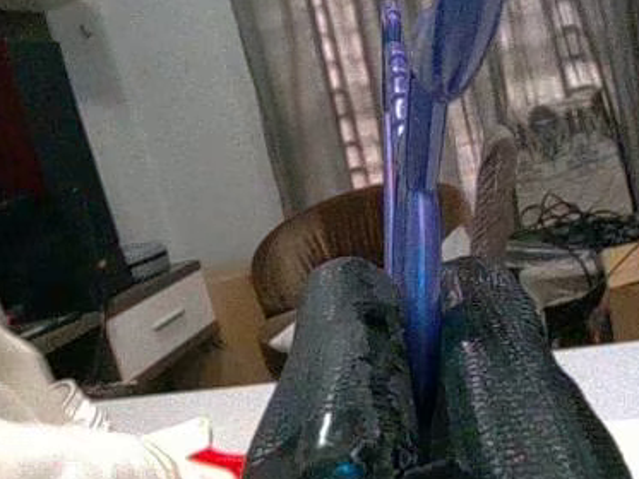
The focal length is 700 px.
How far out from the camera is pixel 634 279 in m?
1.123

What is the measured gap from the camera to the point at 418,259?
0.086m

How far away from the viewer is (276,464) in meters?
0.062

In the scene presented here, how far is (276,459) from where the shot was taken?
6.3 centimetres

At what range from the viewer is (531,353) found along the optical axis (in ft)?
0.231

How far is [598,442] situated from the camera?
0.208 feet

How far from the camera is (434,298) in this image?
0.272 feet

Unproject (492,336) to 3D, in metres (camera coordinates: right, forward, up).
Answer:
(0.018, 0.072, -0.010)

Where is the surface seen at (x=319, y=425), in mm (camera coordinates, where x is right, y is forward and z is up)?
(0, 62, -17)

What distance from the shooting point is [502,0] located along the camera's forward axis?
68 mm

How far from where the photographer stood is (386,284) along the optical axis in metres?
0.081

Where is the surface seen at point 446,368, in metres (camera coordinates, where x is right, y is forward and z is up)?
(0.013, 0.072, -0.014)
